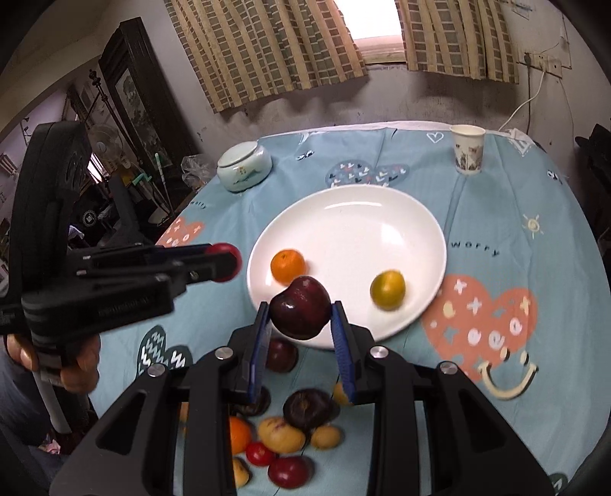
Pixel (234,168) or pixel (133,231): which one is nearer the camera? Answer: pixel (234,168)
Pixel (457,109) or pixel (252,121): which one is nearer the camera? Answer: pixel (457,109)
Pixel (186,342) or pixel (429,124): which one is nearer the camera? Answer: pixel (186,342)
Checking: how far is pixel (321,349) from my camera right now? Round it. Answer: 24 cm
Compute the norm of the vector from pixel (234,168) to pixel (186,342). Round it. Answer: 37 cm
